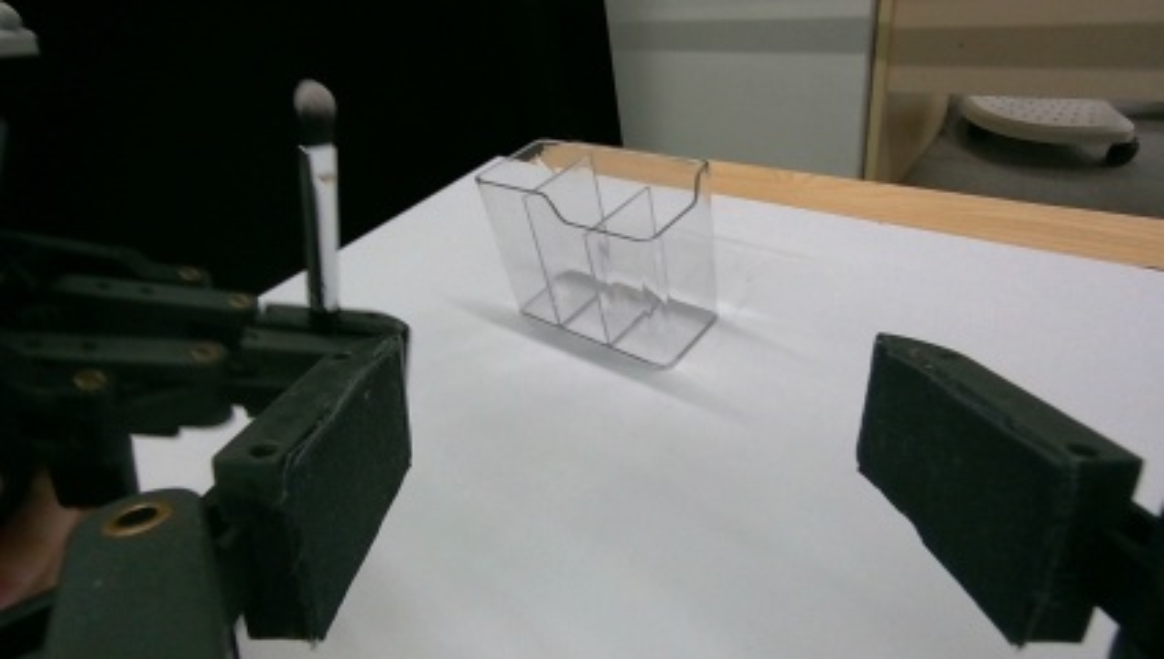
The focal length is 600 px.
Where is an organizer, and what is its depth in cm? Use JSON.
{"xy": [608, 223], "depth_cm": 32.4}
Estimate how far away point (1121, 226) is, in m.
0.391
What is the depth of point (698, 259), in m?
0.326
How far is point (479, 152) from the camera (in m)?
1.350
